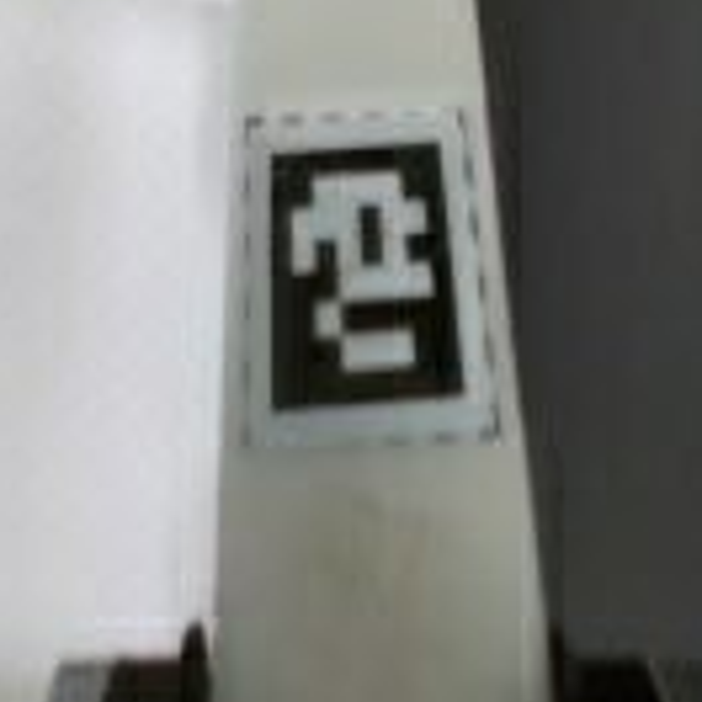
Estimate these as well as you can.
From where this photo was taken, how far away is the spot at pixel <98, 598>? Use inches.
10.6 in.
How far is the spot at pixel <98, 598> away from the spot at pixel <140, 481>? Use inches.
Straight line: 1.0 in.
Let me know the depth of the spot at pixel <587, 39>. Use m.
Maybe 0.275 m.
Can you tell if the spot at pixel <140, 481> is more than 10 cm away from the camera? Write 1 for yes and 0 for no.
1
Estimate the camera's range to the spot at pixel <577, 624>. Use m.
Approximately 0.291 m.
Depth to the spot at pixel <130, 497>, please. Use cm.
That's 26.7 cm.
